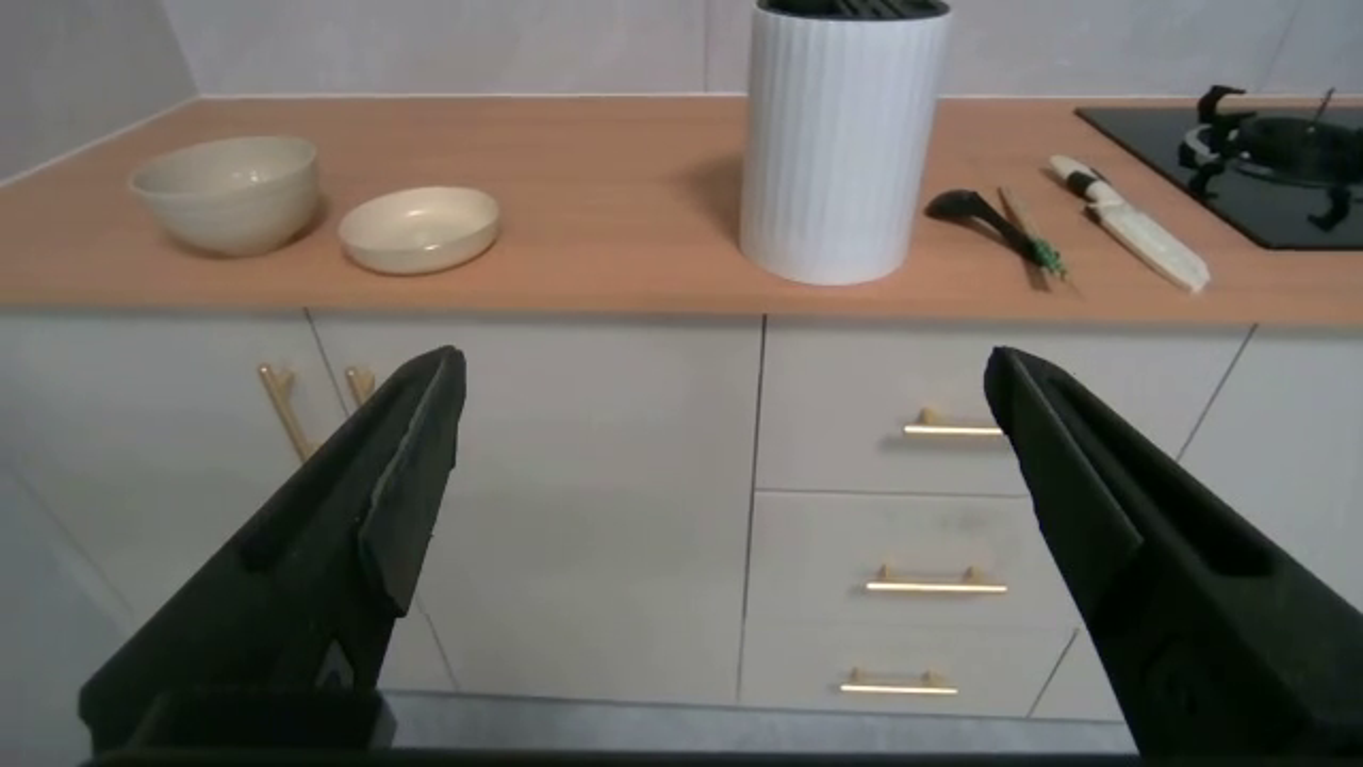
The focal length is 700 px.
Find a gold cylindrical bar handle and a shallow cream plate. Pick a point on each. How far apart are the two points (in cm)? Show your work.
Gold cylindrical bar handle: at (972, 584), depth ≈ 73.4 cm
Shallow cream plate: at (418, 214), depth ≈ 63.2 cm
Difference in the image plane ≈ 65.5 cm
Depth difference = 73.4 − 63.2 = 10.2 cm
Total distance = √(difference in the image plane² + depth difference²) = √(65.5² + 10.2²) = 66.3 cm
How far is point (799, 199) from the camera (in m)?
0.505
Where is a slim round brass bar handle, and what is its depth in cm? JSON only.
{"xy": [356, 373], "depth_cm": 61.5}
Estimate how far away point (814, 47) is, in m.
0.442
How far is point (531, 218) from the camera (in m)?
0.647
